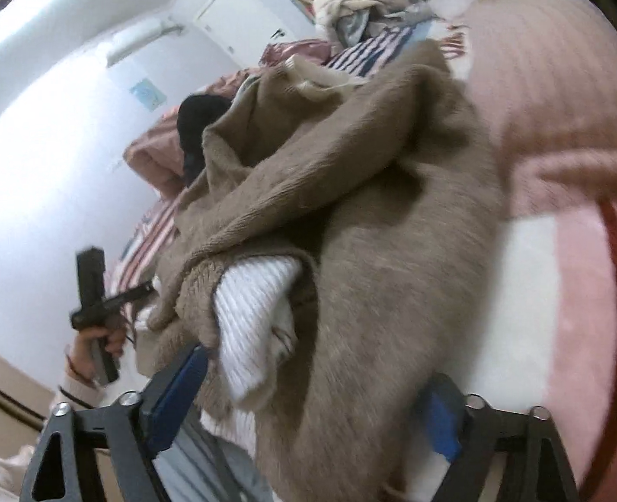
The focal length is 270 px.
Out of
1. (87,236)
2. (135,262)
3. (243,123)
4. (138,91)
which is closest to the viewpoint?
(243,123)

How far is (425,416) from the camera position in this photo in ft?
0.25

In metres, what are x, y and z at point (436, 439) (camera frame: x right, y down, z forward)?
(0.043, 0.060, 0.063)

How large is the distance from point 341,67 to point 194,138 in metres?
0.55

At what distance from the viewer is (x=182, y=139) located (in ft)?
1.46

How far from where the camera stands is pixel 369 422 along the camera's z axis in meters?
0.08

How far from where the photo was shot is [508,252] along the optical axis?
0.09 m

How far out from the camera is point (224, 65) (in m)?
2.85

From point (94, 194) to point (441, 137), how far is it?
2705 mm

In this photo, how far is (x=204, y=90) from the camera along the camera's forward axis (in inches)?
42.79

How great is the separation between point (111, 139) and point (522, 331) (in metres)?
2.98

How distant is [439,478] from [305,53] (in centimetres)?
123.3

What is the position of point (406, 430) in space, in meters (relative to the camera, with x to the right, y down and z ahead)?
(0.038, 0.067, 0.079)

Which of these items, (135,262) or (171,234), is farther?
(135,262)

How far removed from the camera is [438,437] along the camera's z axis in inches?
2.48

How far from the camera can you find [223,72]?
2855 mm

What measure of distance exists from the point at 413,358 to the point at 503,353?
3.8 cm

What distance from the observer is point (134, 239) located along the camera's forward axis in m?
0.94

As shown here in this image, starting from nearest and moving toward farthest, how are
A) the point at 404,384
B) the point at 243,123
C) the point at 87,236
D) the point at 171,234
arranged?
1. the point at 404,384
2. the point at 243,123
3. the point at 171,234
4. the point at 87,236

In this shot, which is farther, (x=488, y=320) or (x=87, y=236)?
(x=87, y=236)

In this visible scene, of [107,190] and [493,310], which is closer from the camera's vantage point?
[493,310]

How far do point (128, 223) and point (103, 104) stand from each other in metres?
1.36

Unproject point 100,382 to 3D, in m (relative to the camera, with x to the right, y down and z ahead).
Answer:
(-0.336, 0.202, 0.290)
